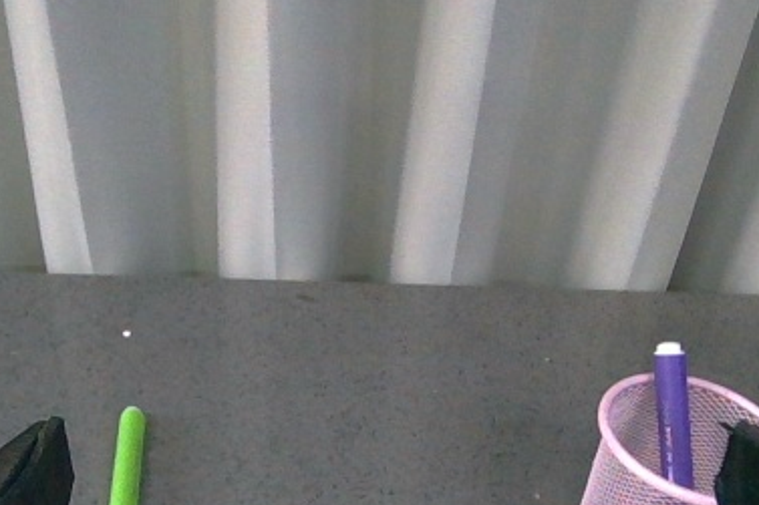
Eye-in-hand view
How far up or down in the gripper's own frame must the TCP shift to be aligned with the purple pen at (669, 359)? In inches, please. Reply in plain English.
For the arm to point straight at the purple pen at (669, 359), its up/down shift in the gripper's own frame is 6 in down.

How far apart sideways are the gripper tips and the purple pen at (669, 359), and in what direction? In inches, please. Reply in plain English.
The lateral shift required before the jaws line up with the purple pen at (669, 359) is 7 in right.

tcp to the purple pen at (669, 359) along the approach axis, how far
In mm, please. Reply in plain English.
The approach depth from the fingertips to the purple pen at (669, 359) is about 248 mm.

